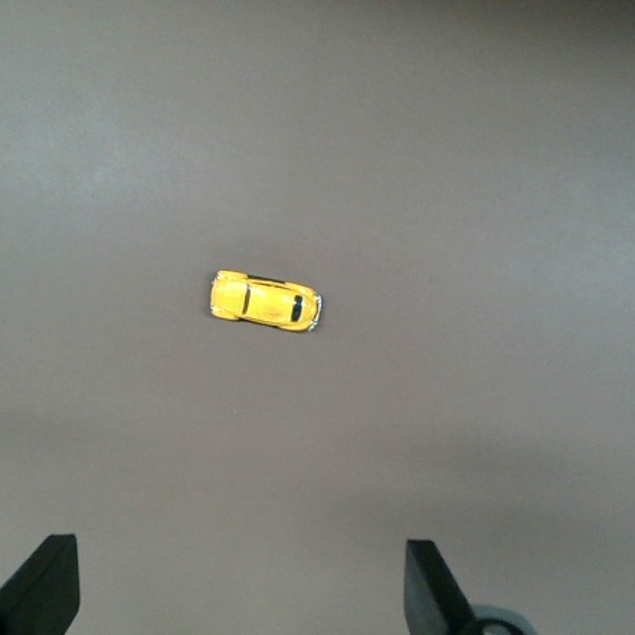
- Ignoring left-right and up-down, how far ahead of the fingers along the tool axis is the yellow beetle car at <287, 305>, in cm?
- approximately 38.0 centimeters
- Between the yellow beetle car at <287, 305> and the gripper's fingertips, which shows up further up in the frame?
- the yellow beetle car at <287, 305>
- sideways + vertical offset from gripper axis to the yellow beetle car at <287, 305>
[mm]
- 18 millimeters right, 56 millimeters up
